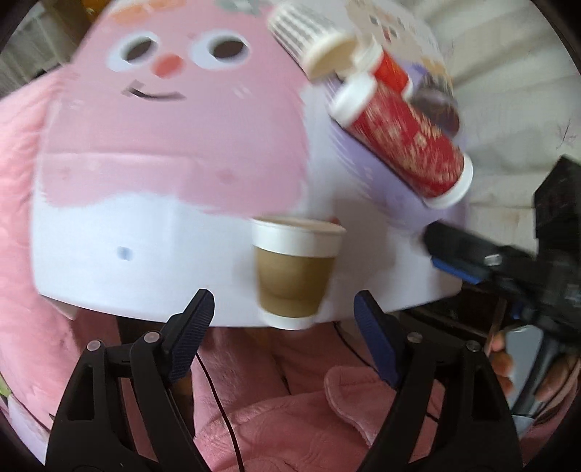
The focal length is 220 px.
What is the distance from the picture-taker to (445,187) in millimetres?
211

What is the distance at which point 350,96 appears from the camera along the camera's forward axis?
0.185 m

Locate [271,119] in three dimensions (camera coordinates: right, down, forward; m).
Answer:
(-0.014, -0.115, 0.207)

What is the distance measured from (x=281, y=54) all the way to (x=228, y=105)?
102mm

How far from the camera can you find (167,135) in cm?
17.8

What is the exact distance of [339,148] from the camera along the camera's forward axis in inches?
9.09

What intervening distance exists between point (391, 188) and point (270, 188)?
15.6cm

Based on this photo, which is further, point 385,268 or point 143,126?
point 385,268

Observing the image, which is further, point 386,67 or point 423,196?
point 423,196

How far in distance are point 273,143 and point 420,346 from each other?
8.11 inches

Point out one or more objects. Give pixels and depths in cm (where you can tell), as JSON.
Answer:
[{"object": "pink fleece lap", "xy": [291, 418]}, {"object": "striped cup", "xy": [309, 36]}, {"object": "table", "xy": [145, 269], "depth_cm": 17.9}]

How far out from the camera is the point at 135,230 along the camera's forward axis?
0.572 feet

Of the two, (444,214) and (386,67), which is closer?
(386,67)

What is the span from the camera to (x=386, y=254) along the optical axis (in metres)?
0.259

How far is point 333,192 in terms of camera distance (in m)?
0.231

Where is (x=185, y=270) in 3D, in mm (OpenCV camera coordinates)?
(-93, 35, 191)

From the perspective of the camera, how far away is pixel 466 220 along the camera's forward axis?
12.88 inches

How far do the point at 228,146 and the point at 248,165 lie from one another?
0.027 metres
